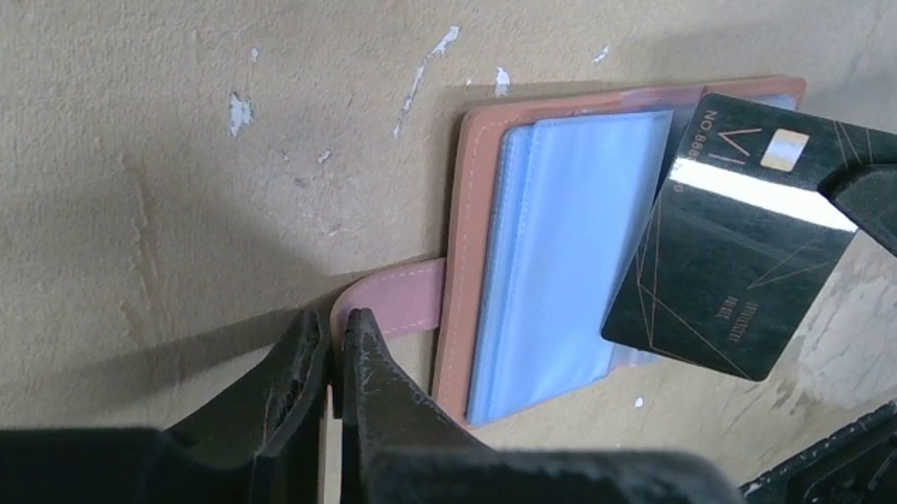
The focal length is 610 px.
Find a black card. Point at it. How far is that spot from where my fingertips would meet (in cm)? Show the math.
Where the fingertips would meet: pixel (339, 324), depth ≈ 14.8 cm
Black card: pixel (747, 237), depth ≈ 18.0 cm
Ahead = object depth - fingertip depth = 18.0 - 14.8 = 3.2 cm
Right of the fingertips ≈ 12.0 cm
Down from the fingertips ≈ -2.0 cm
Straight-line distance = √(ahead² + right² + down²) = √(3.2² + 12.0² + (-2.0)²) = 12.6 cm
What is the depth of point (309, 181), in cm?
14.1
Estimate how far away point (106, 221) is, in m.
0.12
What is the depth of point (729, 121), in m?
0.17
